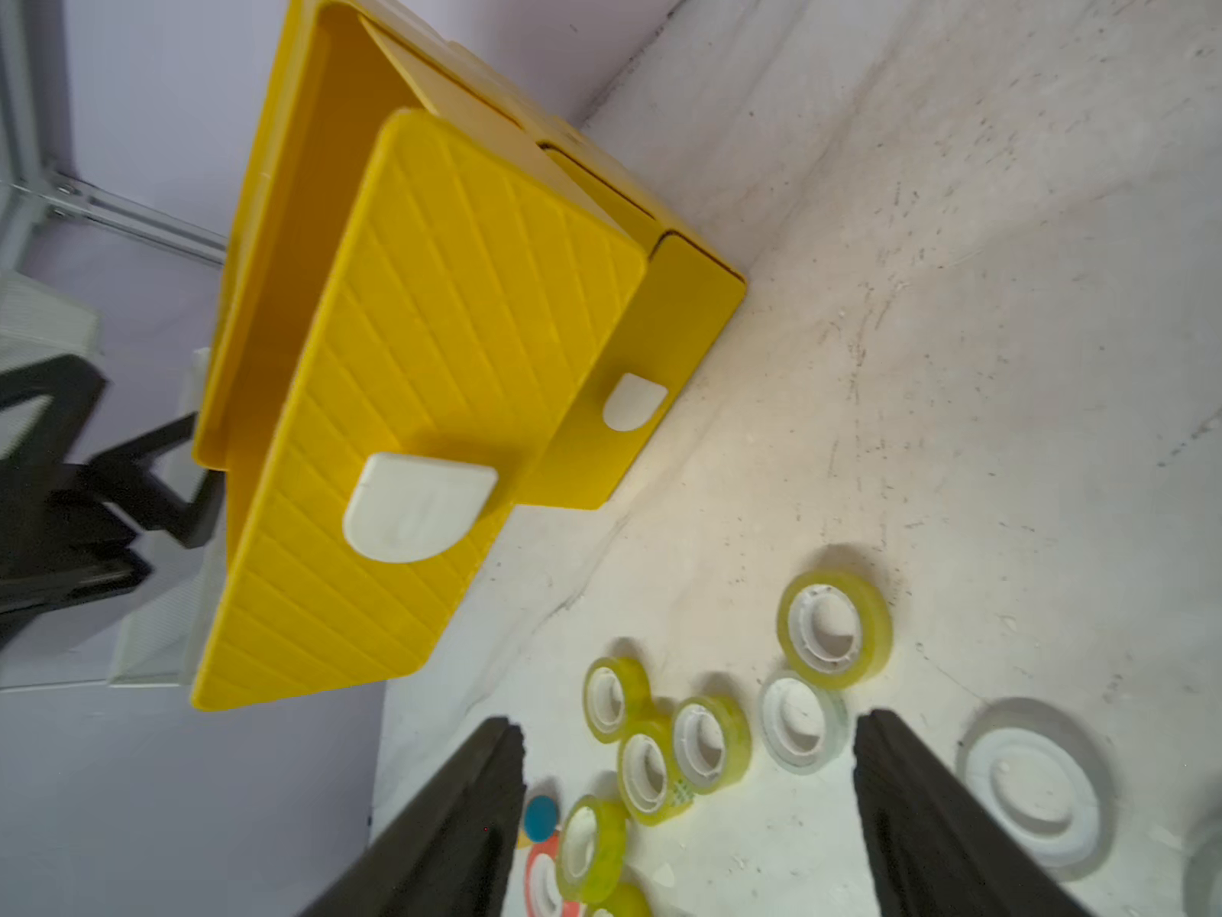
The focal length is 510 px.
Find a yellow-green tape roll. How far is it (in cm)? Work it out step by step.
Location: (832, 606)
Edges: (777, 630), (891, 630)
Apparent size = 891 - 777 = 114 px
Actual size ≈ 5.1 cm
Distance from the camera = focal length * actual size / apparent size = 510 * 5.1 / 114 = 22.8 cm
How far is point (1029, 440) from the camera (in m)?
0.203
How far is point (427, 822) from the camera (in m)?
0.068
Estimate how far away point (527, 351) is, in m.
0.142
